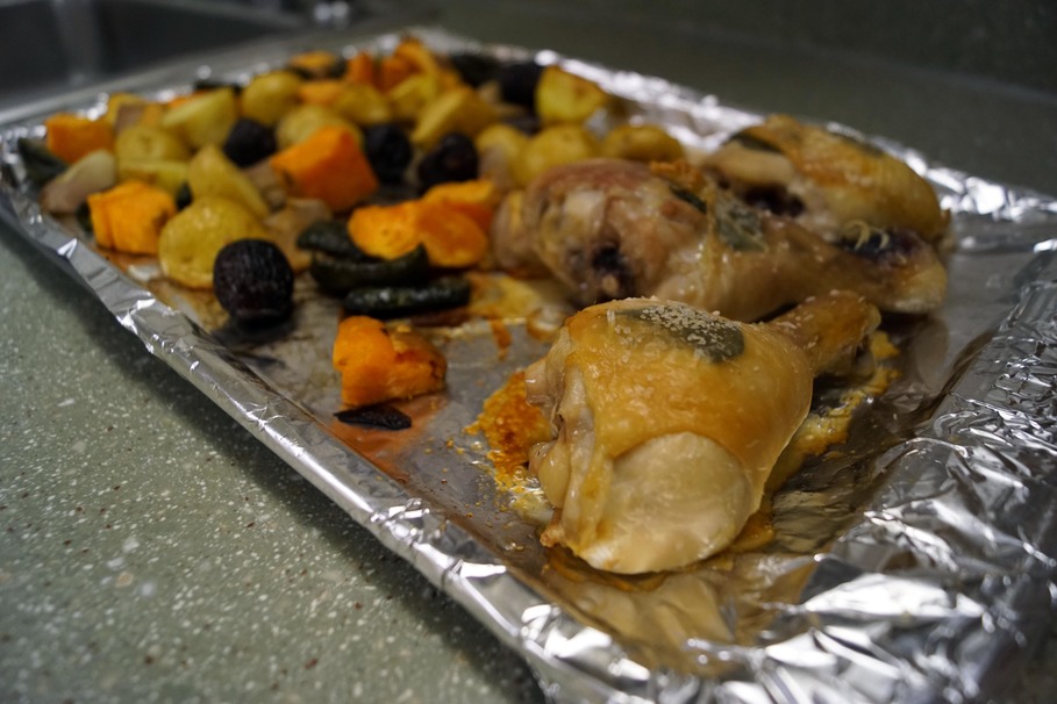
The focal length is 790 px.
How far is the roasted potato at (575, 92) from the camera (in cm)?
43.7
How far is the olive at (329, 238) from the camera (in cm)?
31.4
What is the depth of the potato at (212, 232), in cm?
30.0
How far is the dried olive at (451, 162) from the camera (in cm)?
36.7
